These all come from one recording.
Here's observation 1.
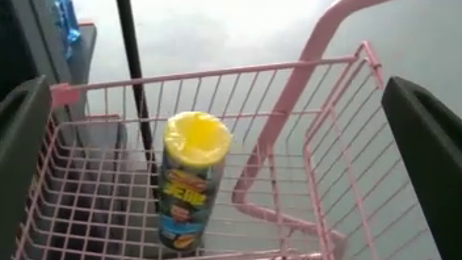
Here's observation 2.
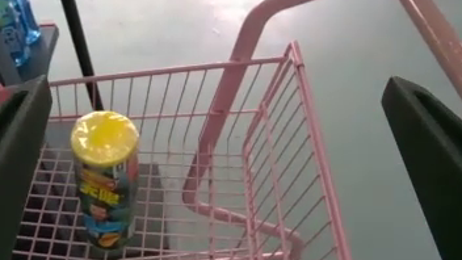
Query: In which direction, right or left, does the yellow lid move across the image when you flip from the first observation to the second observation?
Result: left
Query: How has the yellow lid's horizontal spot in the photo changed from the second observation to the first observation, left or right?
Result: right
